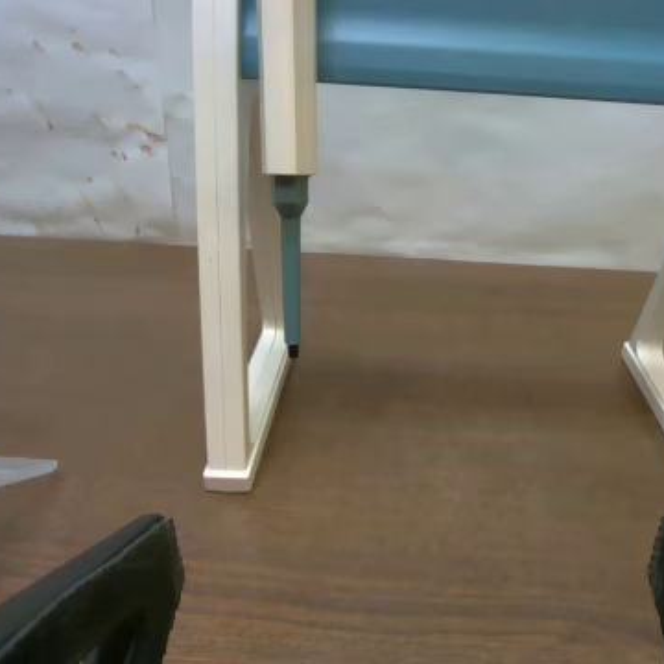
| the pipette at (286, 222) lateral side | left |
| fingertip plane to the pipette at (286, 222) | 8.0 in |
